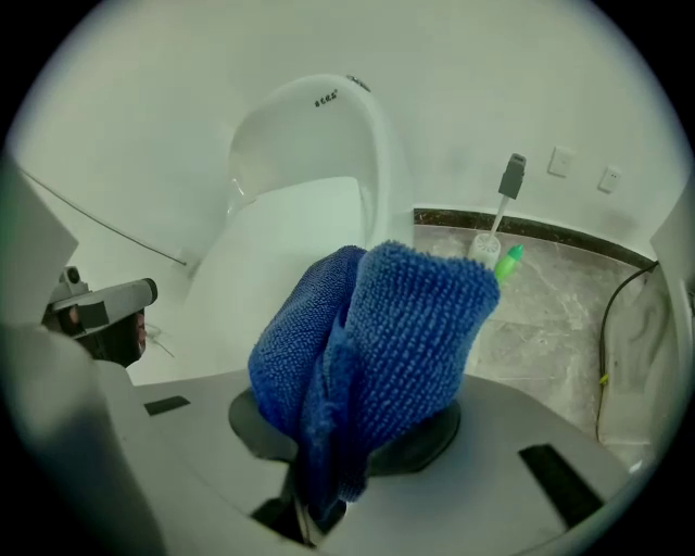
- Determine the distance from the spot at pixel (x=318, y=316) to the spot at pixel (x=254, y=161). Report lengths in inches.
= 16.1
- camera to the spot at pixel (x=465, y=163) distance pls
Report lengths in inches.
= 16.0
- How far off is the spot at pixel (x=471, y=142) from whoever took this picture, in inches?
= 13.6
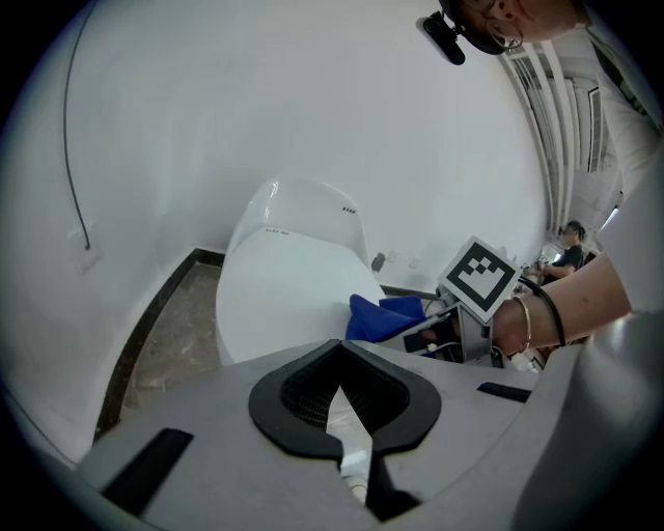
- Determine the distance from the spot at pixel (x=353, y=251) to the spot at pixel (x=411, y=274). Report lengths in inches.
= 35.8
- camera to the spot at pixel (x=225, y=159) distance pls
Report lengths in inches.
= 21.9
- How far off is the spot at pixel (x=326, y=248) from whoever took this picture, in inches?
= 18.0
